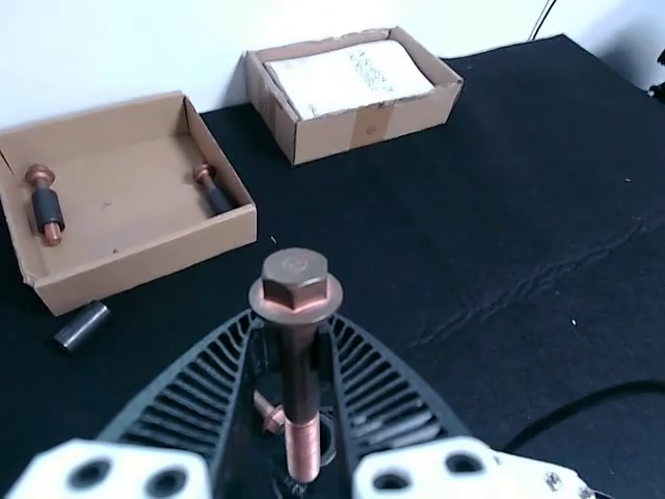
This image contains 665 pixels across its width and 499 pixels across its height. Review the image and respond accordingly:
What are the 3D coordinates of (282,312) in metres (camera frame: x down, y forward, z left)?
(0.016, 0.111, 0.010)

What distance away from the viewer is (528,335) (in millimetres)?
359

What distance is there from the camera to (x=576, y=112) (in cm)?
53.4

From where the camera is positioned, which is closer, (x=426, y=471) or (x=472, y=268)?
(x=426, y=471)

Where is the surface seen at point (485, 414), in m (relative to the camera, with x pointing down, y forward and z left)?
(0.114, 0.315, -0.108)

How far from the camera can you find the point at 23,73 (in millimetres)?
316

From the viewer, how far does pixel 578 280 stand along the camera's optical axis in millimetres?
396

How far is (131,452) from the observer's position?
0.237ft

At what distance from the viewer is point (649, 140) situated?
1.724 ft

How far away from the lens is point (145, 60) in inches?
13.97

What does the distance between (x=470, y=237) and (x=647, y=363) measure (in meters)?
0.16

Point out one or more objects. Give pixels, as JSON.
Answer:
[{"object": "bolt", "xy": [298, 286]}]

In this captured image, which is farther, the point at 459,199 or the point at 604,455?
the point at 459,199

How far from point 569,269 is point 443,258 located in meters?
0.11

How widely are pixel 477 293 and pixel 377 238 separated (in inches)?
3.50

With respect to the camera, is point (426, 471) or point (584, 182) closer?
point (426, 471)

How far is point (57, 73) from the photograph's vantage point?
0.33 meters

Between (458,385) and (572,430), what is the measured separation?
79 millimetres
